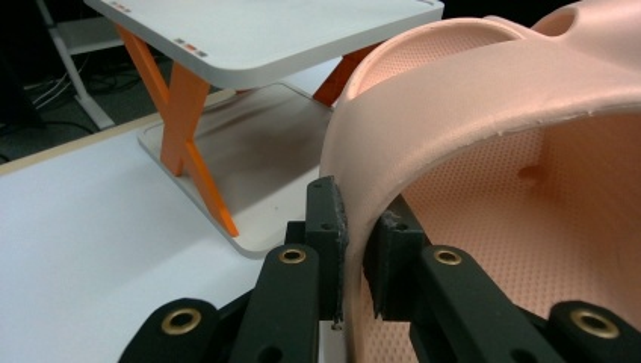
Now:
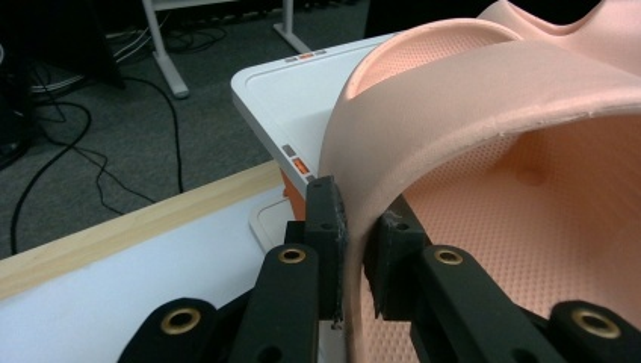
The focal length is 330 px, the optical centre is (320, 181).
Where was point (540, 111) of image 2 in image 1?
moved
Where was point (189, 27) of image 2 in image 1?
[112, 71]
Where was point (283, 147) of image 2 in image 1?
[108, 1]
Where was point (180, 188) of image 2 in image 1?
hidden
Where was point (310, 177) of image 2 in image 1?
[124, 9]
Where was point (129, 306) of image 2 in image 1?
[23, 202]
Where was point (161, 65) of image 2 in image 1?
[84, 106]
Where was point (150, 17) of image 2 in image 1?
[66, 60]
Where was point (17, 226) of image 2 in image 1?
out of view
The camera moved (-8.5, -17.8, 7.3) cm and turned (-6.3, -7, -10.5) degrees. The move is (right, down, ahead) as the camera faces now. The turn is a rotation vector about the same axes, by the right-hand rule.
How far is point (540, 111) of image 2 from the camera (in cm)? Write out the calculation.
In image 1: it moved, so can't triangulate
Depth ≈ 7.1 cm
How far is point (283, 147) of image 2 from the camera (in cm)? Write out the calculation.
In image 1: (108, 1)
Lens distortion: small
Corrected for the turn = (108, 1) rotated by (6.3, 7, 10.5) degrees = (187, -69)
Parallax in y = -69 - 147 = -216 px
Pixels from centre = -69 - 181 = -250 px
Depth = (focal length × move down - pixels from centre × move ahead) / parallax = (330 × (-17.8) - (-250) × 7.3) / (-216) = (-5874 - (-1825)) / (-216) = -4049 / (-216) = 18.7 cm
